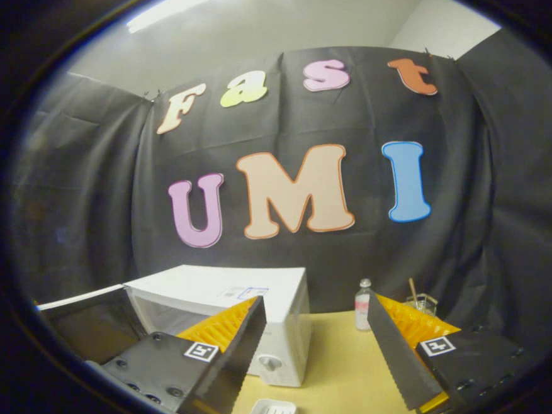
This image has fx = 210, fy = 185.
Hey, which is nearer the camera, the spot at [355, 336] or the spot at [404, 97]?
the spot at [355, 336]
distance the spot at [355, 336] and the spot at [208, 283]
In mm, please.
434 mm
In this picture, how far from the camera is the spot at [164, 129]? In mm, please.
892 mm
Of the two, the spot at [208, 283] and the spot at [380, 204], which is closest to the camera?
the spot at [208, 283]
What's the distance from my viewpoint to the spot at [484, 204]? In mm, please.
472 mm
The spot at [275, 120] is how far from the camera? In mm, please.
705 mm
